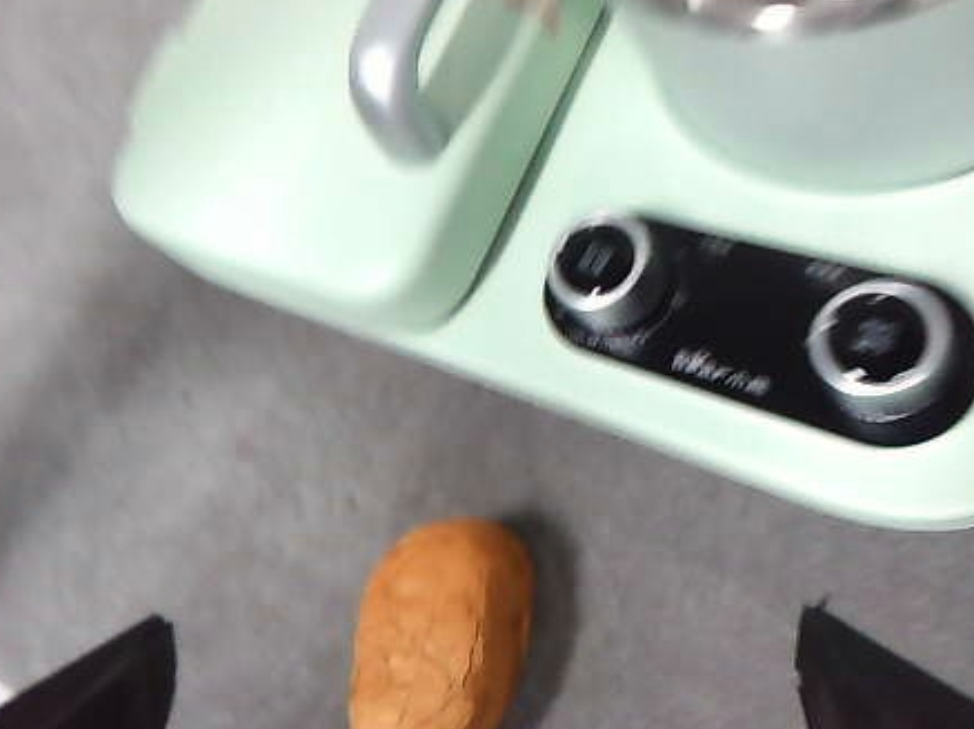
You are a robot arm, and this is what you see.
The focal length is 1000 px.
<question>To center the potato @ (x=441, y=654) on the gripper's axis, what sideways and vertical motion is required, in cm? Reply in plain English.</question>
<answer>In the wrist camera view, aligning the jaws with the potato @ (x=441, y=654) takes a move of 1.4 cm left and 11.8 cm down.</answer>
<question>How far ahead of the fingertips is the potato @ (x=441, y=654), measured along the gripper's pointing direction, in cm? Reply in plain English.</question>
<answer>In the pointing direction, the distance still to close between the jaws and the potato @ (x=441, y=654) is 16.5 cm.</answer>
